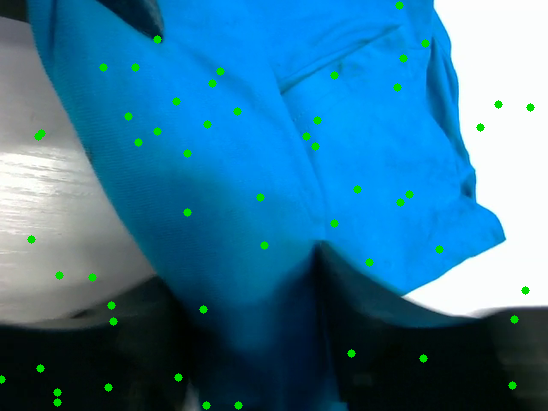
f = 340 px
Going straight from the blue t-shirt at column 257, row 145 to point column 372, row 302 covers 7 centimetres.
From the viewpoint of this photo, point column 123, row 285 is 14 centimetres away.
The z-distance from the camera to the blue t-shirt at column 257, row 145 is 12 centimetres.
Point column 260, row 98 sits 13 centimetres from the camera.
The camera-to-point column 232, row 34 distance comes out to 14 centimetres.
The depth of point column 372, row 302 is 8 centimetres.
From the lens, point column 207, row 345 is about 11 centimetres away.
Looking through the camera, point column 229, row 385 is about 11 centimetres away.
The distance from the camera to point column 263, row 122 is 13 centimetres.
